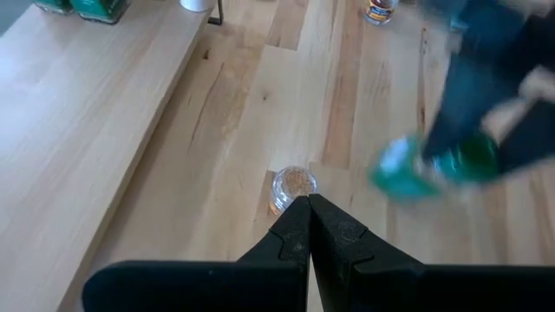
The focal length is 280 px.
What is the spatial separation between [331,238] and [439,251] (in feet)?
0.851

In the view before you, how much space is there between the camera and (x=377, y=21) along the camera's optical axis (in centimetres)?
40.6

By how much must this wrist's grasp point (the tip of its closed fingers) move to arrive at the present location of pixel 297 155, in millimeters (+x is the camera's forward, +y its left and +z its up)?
(201, -10, 22)

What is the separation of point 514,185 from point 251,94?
1.047ft

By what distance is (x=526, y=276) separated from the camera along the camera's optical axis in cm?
3.4

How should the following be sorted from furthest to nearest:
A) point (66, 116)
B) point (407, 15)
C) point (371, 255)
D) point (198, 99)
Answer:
point (407, 15)
point (198, 99)
point (66, 116)
point (371, 255)

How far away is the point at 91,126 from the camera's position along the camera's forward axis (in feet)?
0.854

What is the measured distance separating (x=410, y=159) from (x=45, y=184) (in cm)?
29.9

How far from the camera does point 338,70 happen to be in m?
0.369

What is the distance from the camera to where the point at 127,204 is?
27.5cm

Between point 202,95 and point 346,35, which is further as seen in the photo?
point 346,35

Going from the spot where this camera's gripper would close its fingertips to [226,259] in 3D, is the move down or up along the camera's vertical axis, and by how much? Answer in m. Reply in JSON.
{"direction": "down", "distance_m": 0.075}

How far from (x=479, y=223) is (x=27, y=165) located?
1.425 feet

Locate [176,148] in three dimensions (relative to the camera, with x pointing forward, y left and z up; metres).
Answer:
(0.305, 0.112, 0.011)

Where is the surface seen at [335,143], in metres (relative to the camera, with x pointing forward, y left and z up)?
(0.321, -0.063, 0.017)

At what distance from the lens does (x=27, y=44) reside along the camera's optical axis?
297mm

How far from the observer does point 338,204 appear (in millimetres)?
290

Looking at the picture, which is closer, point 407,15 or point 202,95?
point 202,95

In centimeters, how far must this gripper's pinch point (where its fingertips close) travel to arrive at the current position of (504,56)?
12.2

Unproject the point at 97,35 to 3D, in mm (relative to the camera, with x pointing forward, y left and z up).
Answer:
(309, 202, 136)

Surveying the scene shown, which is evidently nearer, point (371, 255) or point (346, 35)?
point (371, 255)

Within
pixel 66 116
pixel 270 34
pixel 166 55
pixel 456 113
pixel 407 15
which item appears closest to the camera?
pixel 456 113

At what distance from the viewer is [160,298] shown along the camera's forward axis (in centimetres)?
3.5

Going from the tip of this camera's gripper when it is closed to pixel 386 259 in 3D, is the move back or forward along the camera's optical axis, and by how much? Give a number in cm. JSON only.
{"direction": "back", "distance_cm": 5.1}

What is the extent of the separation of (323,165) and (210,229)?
135mm

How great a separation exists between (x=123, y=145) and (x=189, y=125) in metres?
0.080

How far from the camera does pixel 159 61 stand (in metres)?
0.299
